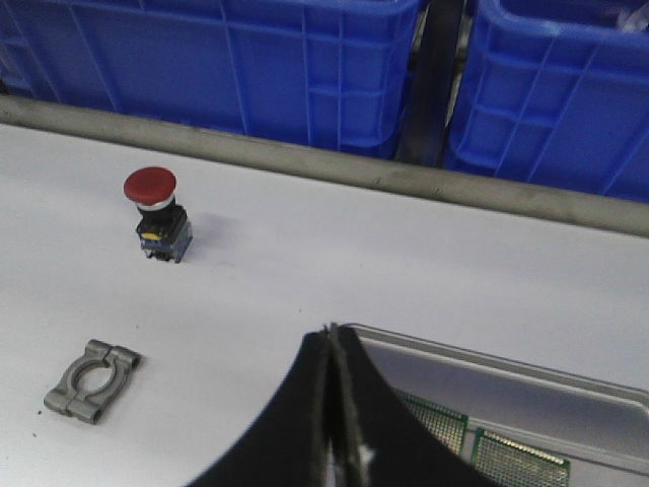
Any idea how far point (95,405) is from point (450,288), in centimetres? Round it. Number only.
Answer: 28
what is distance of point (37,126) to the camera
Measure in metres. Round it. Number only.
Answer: 0.54
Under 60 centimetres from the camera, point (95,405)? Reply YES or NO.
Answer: YES
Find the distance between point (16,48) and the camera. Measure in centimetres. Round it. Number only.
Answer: 47
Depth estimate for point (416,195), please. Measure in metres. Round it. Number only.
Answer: 0.49
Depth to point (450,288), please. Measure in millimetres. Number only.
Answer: 414
